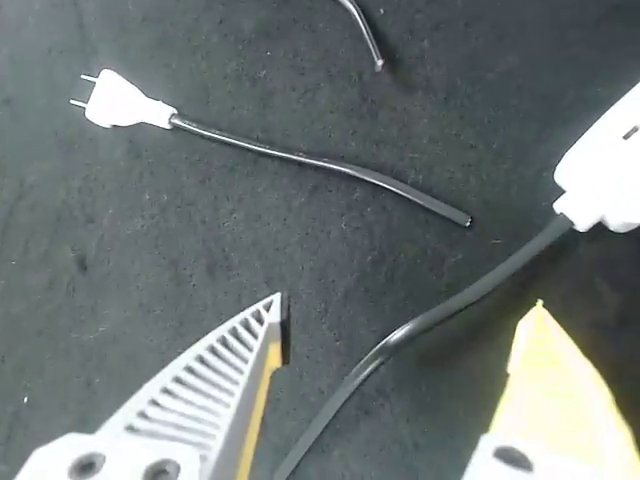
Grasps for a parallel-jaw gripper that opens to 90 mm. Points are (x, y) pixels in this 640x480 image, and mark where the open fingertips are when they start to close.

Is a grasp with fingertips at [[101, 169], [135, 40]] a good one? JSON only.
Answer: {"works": true}

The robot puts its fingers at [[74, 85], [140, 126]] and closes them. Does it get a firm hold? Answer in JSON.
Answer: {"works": false, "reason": "slips"}

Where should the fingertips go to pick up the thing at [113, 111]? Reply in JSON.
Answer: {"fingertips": [[113, 163], [140, 47]]}

